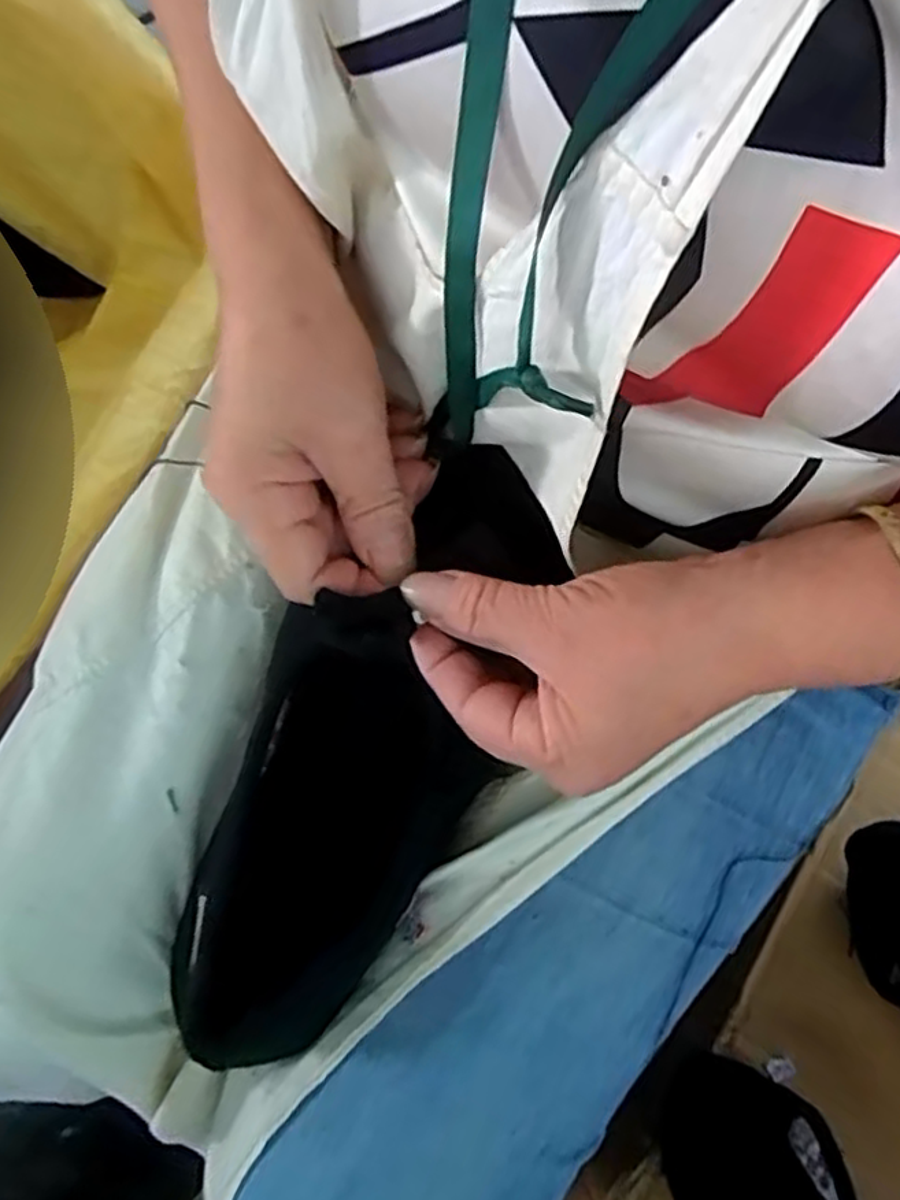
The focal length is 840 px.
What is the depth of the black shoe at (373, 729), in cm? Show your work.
Edge pixels: (479, 446), (264, 1065)
Actual span across the line of sight ≈ 24.7 cm
Span in pixels = sqrt((479 - 264)^2 + (1065 - 446)^2) = 655 px
Distance from the camera = focal length * actual span / span in pixels = 840 * 24.7 / 655 = 31.7 cm
